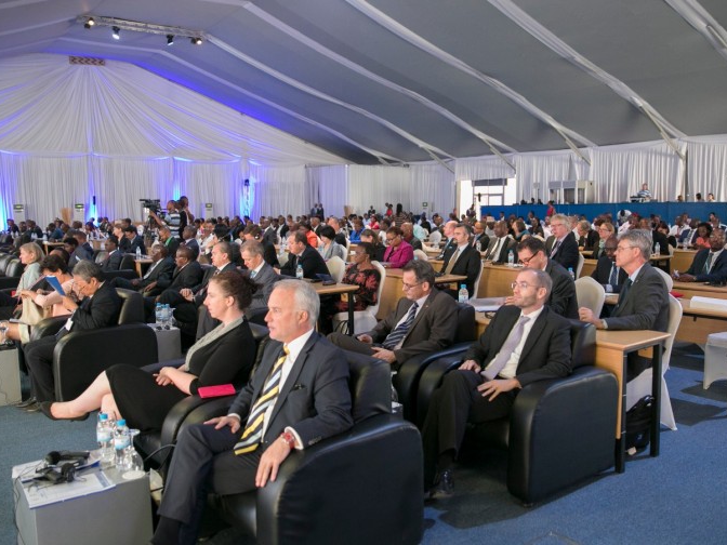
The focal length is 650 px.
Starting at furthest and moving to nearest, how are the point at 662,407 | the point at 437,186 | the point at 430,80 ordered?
the point at 437,186
the point at 430,80
the point at 662,407

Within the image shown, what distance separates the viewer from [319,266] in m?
7.29

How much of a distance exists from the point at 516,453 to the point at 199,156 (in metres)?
23.9

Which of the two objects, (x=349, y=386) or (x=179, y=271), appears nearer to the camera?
(x=349, y=386)

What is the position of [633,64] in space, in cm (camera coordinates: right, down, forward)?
(590, -455, 1413)

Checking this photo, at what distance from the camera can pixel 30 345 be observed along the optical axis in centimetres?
490

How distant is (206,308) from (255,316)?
0.38 metres

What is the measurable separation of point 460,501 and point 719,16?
1150 centimetres

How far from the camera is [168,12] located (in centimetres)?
1704

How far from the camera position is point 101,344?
4.74 meters

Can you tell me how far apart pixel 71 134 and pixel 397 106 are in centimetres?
1163

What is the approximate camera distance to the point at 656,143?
18755 millimetres

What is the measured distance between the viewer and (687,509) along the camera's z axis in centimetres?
329

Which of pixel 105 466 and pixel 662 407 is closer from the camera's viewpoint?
pixel 105 466

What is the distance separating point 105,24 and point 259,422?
58.6 feet

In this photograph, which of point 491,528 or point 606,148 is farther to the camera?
point 606,148

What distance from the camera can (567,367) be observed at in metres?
3.47

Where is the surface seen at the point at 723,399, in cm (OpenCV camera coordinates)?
(283, 100, 509)

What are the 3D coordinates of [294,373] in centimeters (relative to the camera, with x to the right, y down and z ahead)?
(-29, 43, 277)

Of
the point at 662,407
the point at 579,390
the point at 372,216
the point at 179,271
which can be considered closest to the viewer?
the point at 579,390

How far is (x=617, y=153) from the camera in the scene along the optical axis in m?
19.8

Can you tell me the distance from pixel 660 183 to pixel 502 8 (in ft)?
29.8

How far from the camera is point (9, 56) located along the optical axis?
21654mm
